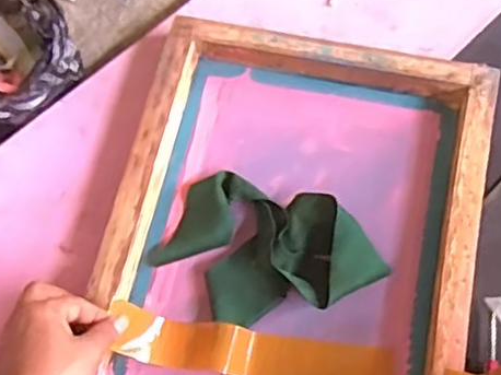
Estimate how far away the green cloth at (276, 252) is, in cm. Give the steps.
Endpoints: (147, 264), (389, 265)
Actual size ≈ 24.1 cm
Size in pixels = √((389 - 147)² + (265 - 264)²) = 242 px
Focal length ≈ 700 px
Depth = focal length · actual size / size in pixels = 700 · 24.1 / 242 = 69.7 cm
